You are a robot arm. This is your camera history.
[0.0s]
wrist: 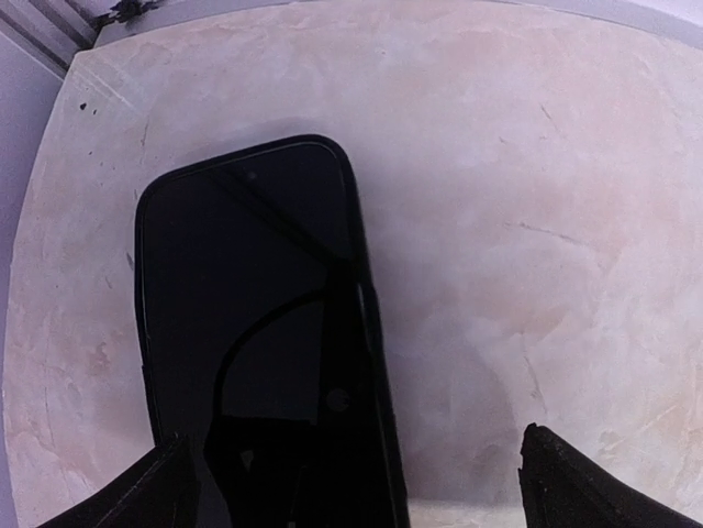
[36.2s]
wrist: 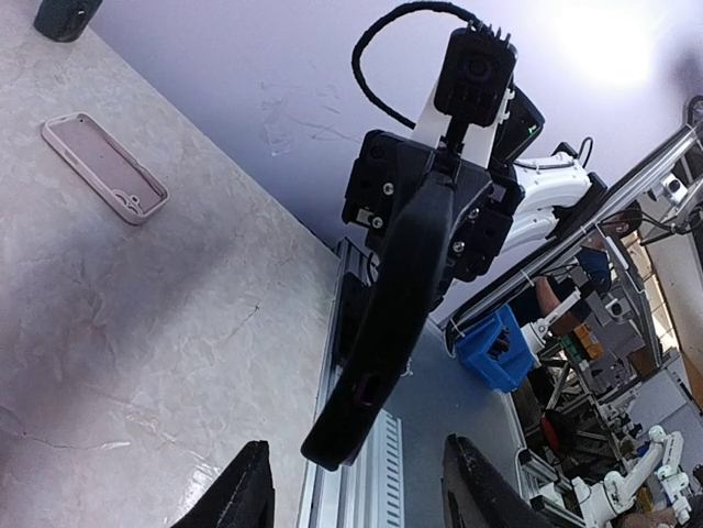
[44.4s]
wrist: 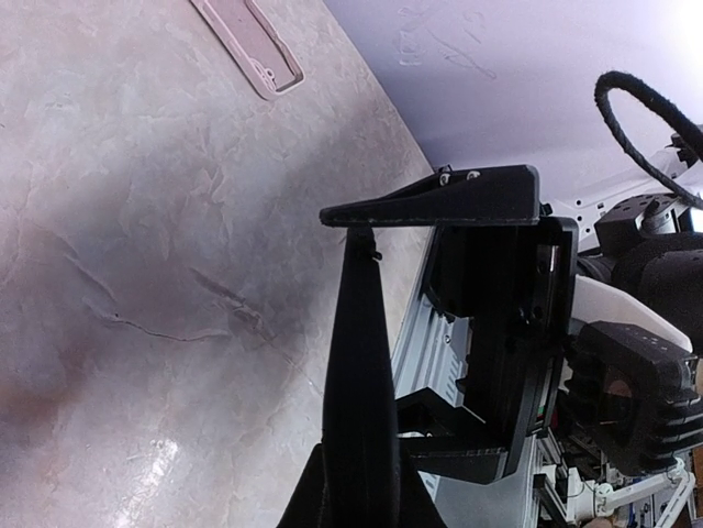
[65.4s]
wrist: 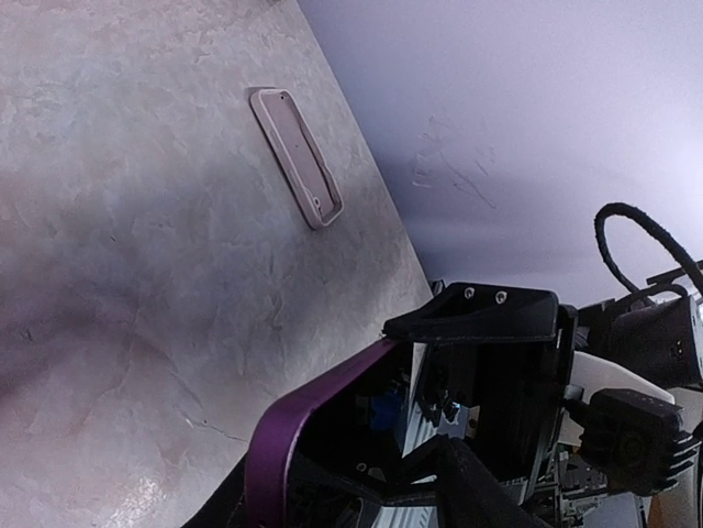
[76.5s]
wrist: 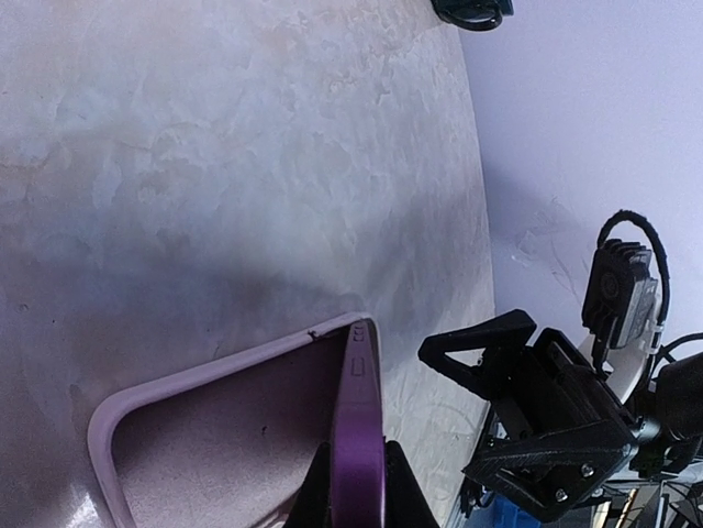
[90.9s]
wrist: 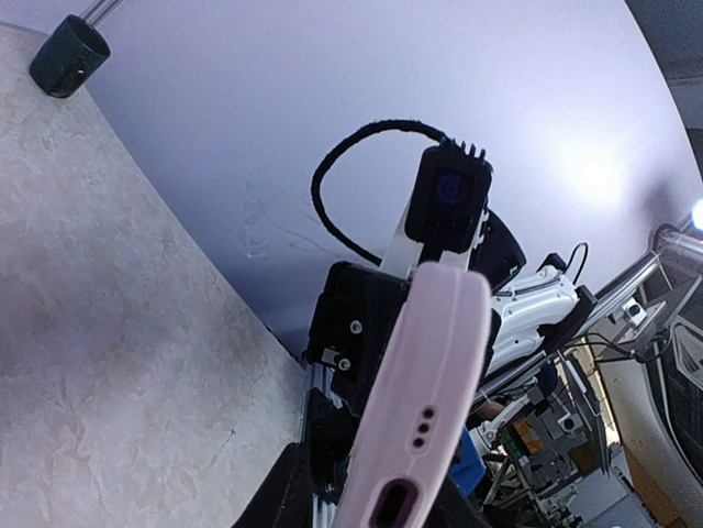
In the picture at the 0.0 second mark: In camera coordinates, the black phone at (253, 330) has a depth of 10.8 cm.
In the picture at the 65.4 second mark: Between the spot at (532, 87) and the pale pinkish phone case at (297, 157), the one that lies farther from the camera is the spot at (532, 87).
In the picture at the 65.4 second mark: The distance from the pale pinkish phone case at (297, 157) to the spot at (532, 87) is 41.8 cm.
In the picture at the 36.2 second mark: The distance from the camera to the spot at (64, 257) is 24.2 cm.
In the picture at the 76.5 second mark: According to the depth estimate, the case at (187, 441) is 10.3 cm from the camera.
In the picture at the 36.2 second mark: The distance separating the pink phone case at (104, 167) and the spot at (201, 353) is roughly 21.3 cm.
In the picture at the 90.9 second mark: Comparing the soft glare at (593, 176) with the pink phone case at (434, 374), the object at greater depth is the soft glare.
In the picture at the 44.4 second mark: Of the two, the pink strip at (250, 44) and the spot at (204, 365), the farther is the pink strip at (250, 44).
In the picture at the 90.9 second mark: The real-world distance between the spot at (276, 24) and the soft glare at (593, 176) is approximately 62.3 cm.
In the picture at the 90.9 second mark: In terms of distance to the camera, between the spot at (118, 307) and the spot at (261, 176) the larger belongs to the spot at (261, 176).
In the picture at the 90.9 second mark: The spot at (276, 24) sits 52.9 cm from the camera.
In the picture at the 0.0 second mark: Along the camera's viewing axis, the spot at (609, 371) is 10.0 cm out.
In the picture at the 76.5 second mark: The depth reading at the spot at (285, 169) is 15.5 cm.
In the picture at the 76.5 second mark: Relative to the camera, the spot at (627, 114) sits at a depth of 44.3 cm.
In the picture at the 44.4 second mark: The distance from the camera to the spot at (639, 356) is 8.1 cm.
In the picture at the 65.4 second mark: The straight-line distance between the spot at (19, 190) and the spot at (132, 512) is 16.9 cm.
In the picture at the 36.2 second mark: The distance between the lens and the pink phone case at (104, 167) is 32.8 cm.
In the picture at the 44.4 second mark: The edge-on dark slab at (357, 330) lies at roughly 7.9 cm from the camera.
